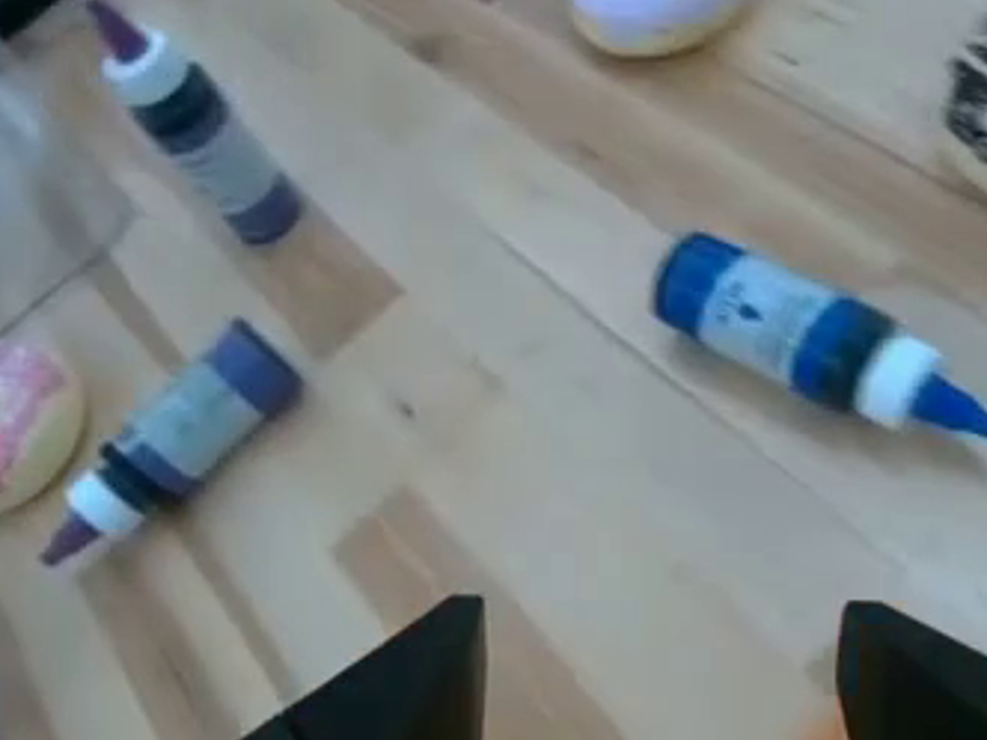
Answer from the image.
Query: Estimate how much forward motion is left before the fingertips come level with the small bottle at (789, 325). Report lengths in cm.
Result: 20.3 cm.
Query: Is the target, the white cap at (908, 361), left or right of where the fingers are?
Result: Right.
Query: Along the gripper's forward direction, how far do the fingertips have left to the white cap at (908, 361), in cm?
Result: 18.5 cm.
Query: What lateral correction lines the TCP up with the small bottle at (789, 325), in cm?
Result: Right by 5.7 cm.
